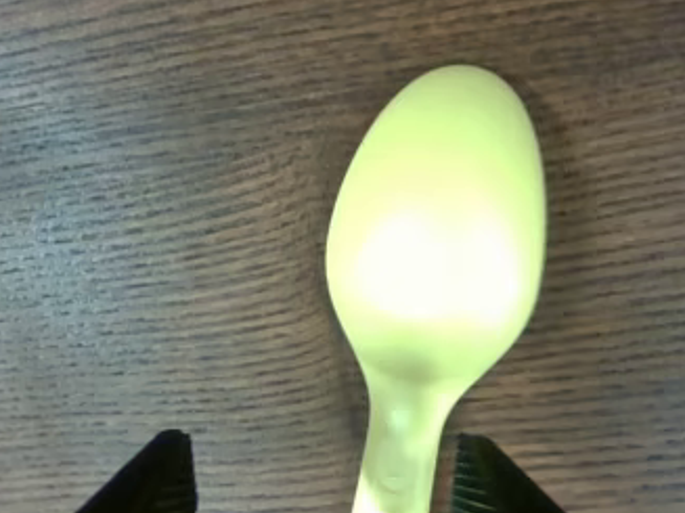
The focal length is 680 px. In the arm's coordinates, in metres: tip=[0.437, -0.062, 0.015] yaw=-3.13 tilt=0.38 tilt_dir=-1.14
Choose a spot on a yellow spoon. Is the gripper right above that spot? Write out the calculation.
Yellow spoon: at (434, 256)
Where the gripper would land: (345, 402)
Offset right in the picture ≈ 0.015 m
Offset up in the picture ≈ 0.029 m
Picture right, in the arm's axes = (cos(yaw), sin(yaw)) = (cos(-3.13), sin(-3.13)) = (-1.000, -0.012)
Picture up, in the arm's axes = (-sin(yaw), cos(yaw)) = (0.012, -1.000)
Move = offset right × picture right + offset up × picture up = 0.015 × (-1.000, -0.012) + 0.029 × (0.012, -1.000) = (-0.015, -0.029) m
Goal = tip + move = (0.437, -0.062) + (-0.015, -0.029) = (0.422, -0.091) m
Distance to move = √((-0.015)² + (-0.029)²) = 0.033 m
Lined up (within 0.02 m)? 0.033 ≥ 0.02, so no
